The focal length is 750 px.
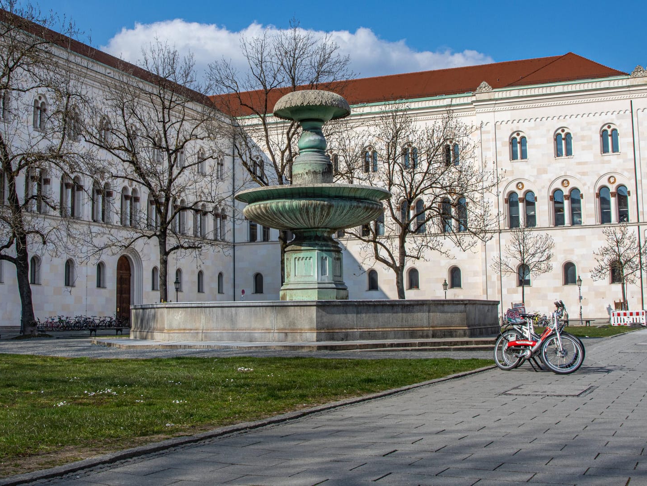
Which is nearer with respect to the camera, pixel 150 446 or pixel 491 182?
pixel 150 446

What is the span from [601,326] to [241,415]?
130 ft

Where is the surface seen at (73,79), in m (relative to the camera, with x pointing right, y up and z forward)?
(-13.72, 8.97, 40.87)

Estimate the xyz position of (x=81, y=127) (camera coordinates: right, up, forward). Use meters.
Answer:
(-11.30, 5.40, 34.74)

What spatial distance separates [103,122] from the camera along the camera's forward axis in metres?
34.0

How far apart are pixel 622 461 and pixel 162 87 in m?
30.1

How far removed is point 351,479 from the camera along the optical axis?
16.2 feet

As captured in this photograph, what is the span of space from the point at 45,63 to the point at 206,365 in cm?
1970

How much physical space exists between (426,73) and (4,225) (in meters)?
39.5

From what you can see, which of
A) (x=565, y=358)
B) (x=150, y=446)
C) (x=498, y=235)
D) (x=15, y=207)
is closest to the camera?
(x=150, y=446)

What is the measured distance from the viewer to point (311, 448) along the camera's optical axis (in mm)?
6063

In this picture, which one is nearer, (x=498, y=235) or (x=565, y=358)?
(x=565, y=358)

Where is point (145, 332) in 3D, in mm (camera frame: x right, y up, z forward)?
(-5159, -2586, 21640)

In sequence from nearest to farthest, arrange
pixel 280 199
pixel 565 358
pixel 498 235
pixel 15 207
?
pixel 565 358 < pixel 280 199 < pixel 15 207 < pixel 498 235

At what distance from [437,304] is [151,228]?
27.6m

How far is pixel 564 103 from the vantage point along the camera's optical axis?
53520 millimetres

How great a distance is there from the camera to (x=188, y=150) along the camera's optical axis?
54617mm

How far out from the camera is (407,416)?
25.7 ft

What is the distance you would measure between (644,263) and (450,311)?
35.0 m

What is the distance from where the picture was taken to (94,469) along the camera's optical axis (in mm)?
5315

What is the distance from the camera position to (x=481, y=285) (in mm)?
54257

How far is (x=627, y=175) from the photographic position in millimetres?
52222
